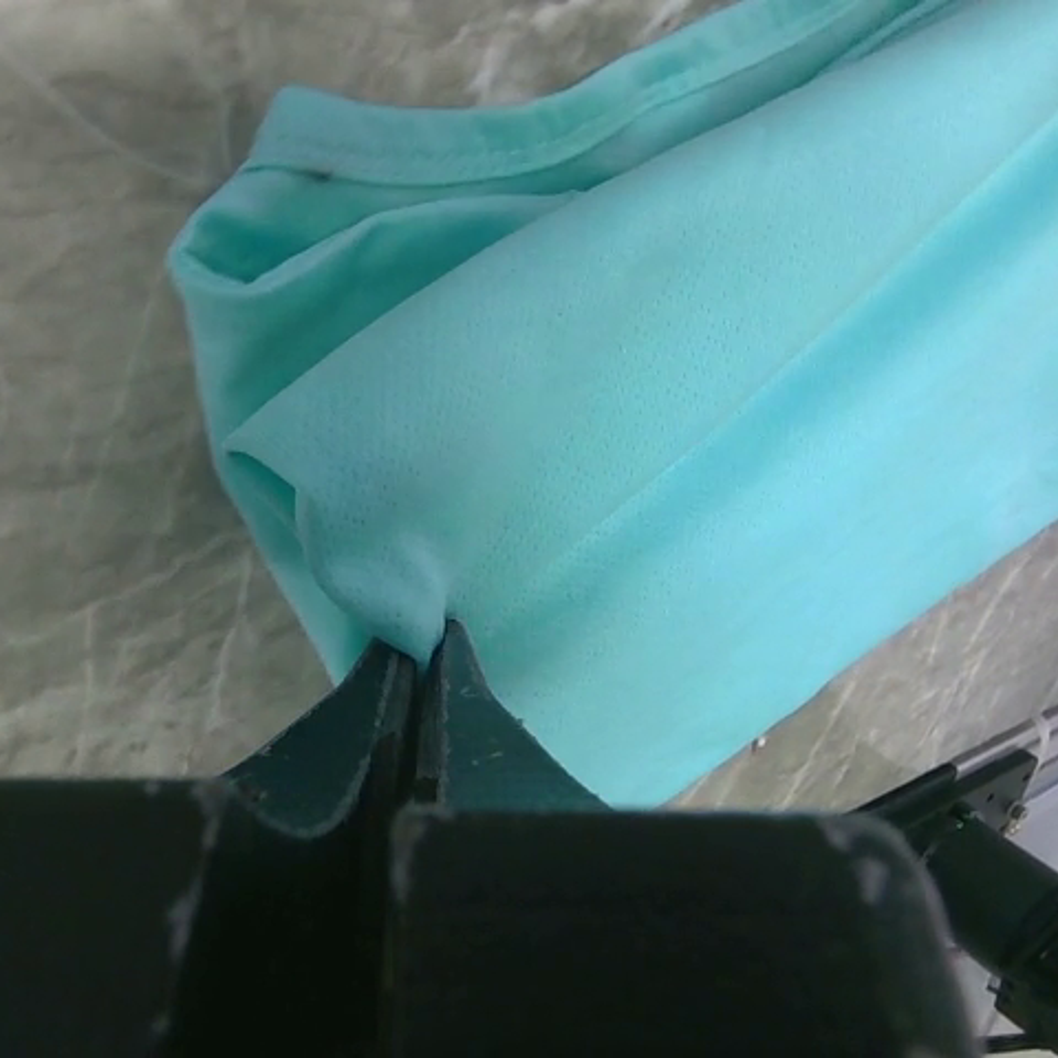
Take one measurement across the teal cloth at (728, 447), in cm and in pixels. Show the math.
True size ≈ 17.4 cm
Edges: (651, 48), (780, 716)
Size in the image = √((780 - 651)² + (716 - 48)²) = 680 px
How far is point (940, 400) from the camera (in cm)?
20.3
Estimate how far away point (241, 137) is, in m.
0.155
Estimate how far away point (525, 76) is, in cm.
17.9
